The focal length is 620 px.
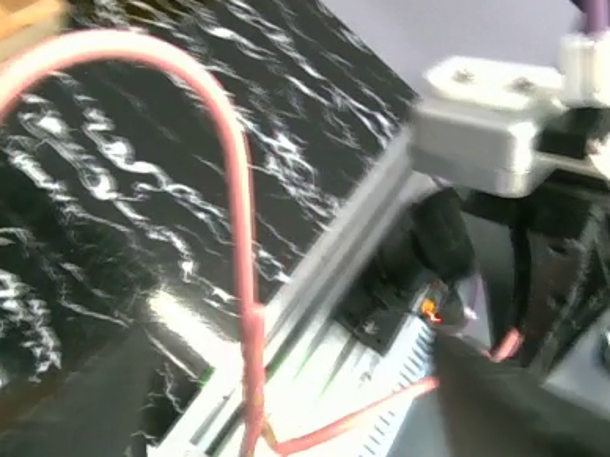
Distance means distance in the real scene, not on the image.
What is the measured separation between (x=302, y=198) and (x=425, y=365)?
0.217m

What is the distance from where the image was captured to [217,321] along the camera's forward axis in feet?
1.774

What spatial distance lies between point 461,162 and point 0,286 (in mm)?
392

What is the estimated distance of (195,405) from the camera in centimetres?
49.6

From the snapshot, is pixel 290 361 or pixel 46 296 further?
pixel 290 361

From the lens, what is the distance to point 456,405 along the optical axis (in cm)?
11.3

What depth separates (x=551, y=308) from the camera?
25.6 centimetres

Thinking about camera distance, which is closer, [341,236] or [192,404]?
[192,404]

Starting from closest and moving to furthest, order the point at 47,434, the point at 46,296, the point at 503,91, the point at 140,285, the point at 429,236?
the point at 47,434 → the point at 503,91 → the point at 46,296 → the point at 140,285 → the point at 429,236

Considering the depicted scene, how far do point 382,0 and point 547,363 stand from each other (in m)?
0.636

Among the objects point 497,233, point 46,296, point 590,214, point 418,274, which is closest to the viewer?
point 590,214

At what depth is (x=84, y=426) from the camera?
9.0 centimetres

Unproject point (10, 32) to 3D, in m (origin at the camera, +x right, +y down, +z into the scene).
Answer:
(-0.247, -0.164, 0.515)

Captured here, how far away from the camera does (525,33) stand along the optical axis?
748 mm

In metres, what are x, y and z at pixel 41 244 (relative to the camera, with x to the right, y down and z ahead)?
(-0.214, 0.013, 0.495)

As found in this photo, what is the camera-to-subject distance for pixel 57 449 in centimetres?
8.0

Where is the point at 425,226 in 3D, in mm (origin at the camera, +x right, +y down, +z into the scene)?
(110, -1, 564)

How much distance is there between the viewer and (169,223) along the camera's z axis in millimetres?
561

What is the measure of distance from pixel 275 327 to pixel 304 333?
0.030 metres

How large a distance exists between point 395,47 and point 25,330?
23.60 inches

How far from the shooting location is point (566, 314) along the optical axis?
0.848 ft

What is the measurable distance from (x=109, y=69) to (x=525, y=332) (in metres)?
0.489
